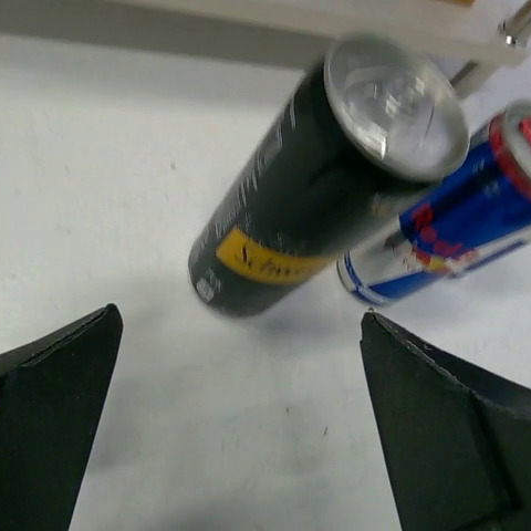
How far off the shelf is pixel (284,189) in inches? about 4.4 inches
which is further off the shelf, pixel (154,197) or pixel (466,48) pixel (466,48)
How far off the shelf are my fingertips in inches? about 3.4 inches
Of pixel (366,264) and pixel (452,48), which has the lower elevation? pixel (366,264)
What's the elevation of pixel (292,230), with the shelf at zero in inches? about 3.9 inches
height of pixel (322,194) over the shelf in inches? about 4.8 inches
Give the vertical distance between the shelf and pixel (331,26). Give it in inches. about 2.3 inches
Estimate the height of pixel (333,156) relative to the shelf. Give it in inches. about 5.3 inches
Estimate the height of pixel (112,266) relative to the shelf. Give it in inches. about 0.0 inches
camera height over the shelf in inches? about 8.7 inches
